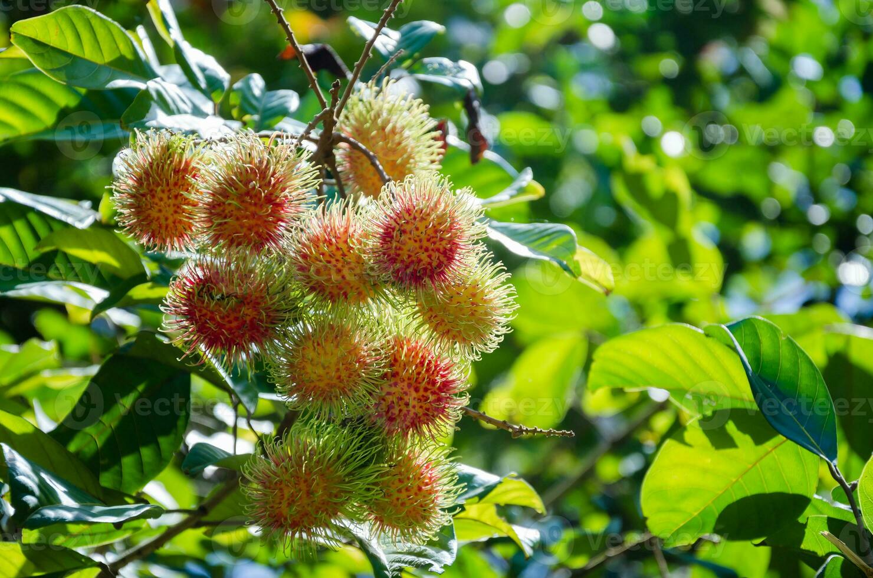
> I'm wondering whether the red rambutan at column 252, row 193 is less wide than 0.072 meters.
Yes
> How wide does the green leaf at column 727, row 481 measure?
0.060 meters
> How far would I have to move to get from the red rambutan at column 252, row 193 to the green leaf at column 727, row 481 in a straight line?
0.259 meters
